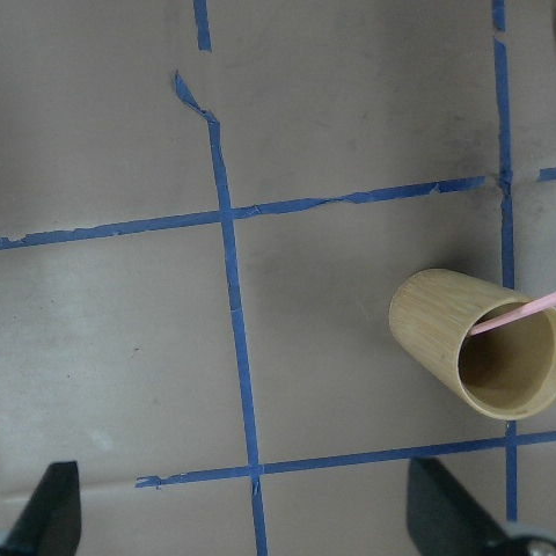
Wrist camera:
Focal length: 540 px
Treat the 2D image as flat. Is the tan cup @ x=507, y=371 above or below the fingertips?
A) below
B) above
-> B) above
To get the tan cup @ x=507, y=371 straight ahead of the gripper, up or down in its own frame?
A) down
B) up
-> A) down
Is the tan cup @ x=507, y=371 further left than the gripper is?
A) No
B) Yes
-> A) No
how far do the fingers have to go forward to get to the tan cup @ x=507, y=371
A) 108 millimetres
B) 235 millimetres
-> B) 235 millimetres
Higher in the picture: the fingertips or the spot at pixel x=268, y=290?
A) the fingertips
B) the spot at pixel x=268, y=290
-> B) the spot at pixel x=268, y=290
